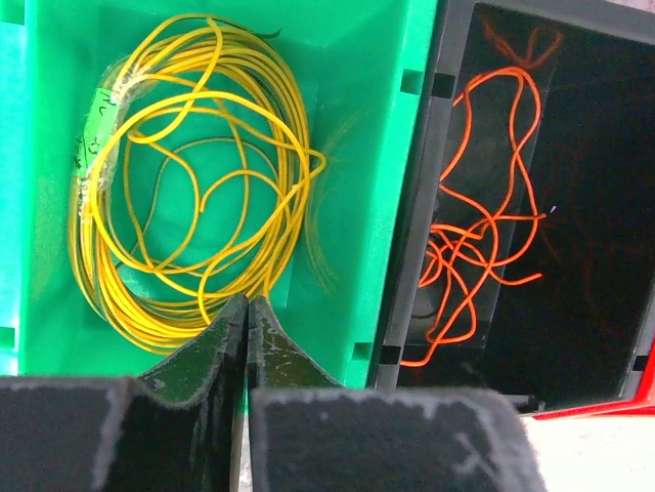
Aligning the TCP with the black plastic bin located at <557, 351> requires a shift to the right.
Along where the gripper points, the separation between its tips and the black plastic bin located at <557, 351> is 1.5 cm.
The horizontal offset in the image from the tool tip to the green bin located at <351, 45> is 3.7 cm right.
The forward distance from the fingertips along the approach axis to the green bin located at <351, 45> is 8.7 cm.
